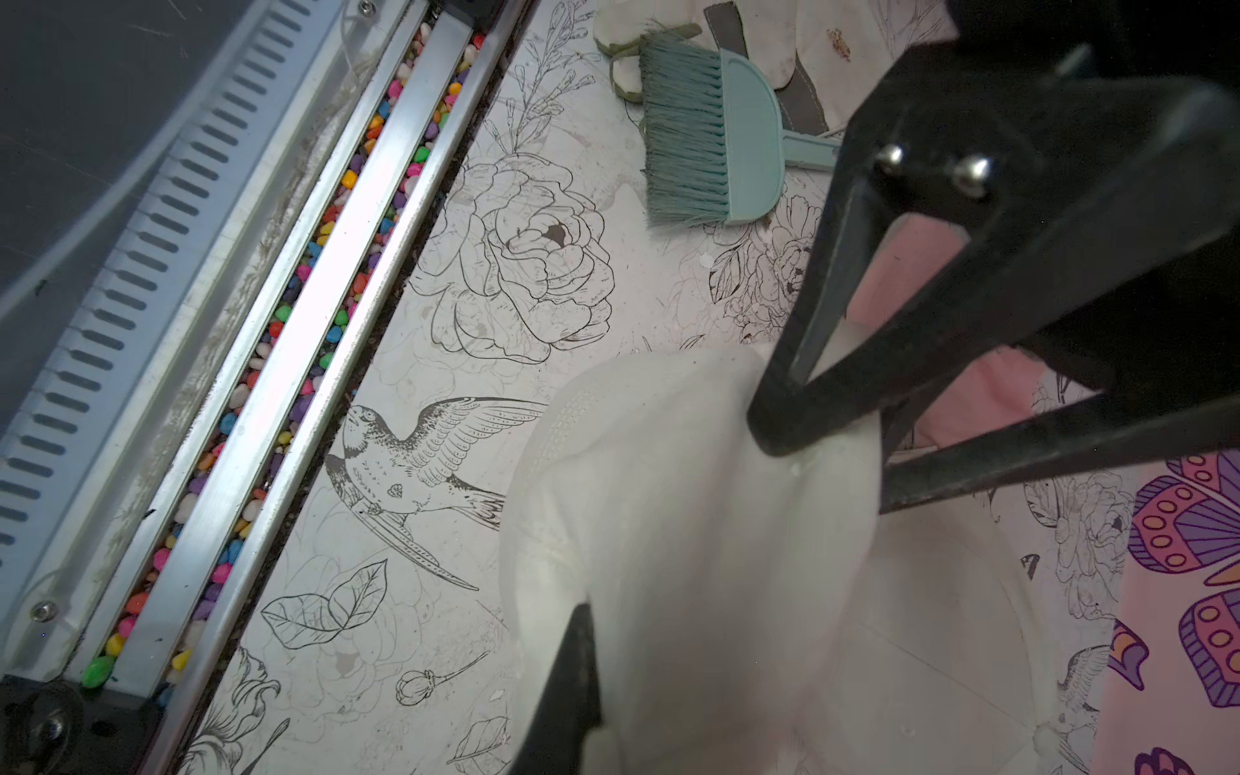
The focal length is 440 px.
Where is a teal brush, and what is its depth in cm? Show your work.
Pixel: (721, 146)
Edge pixels: (736, 55), (744, 222)
Size in the image = sqrt((744 - 736)^2 + (222 - 55)^2) = 167 px
Actual size: about 12.0 cm
Distance from the camera = focal length * actual size / size in the image = 440 * 12.0 / 167 = 31.6 cm
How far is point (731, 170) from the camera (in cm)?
31.7
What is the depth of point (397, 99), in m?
0.28
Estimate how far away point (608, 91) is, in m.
0.32
